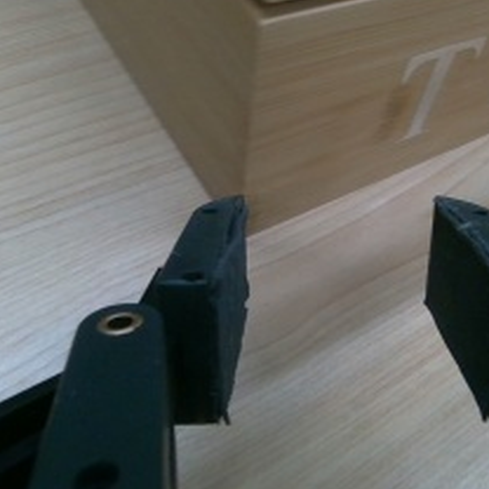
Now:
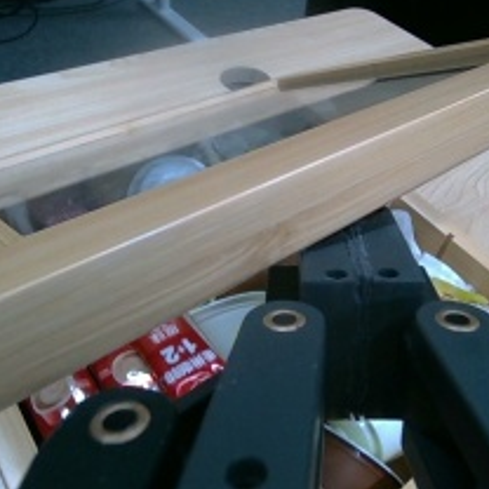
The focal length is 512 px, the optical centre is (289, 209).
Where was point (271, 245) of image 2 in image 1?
moved
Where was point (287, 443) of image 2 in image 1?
on the gripper
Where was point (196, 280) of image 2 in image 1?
moved
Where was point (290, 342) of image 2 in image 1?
on the gripper
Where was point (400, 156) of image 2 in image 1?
moved
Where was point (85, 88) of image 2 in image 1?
out of view
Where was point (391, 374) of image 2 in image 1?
on the gripper
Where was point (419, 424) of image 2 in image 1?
on the gripper
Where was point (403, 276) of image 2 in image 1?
on the gripper
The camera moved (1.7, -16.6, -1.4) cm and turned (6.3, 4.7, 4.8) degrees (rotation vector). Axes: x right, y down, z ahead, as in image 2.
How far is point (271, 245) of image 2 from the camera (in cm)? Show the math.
Match in image 1: it moved, so can't triangulate
Depth ≈ 8.2 cm
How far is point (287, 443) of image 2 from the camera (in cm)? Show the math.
Match in image 1: it moves with the camera, so can't triangulate
Depth ≈ 5.0 cm
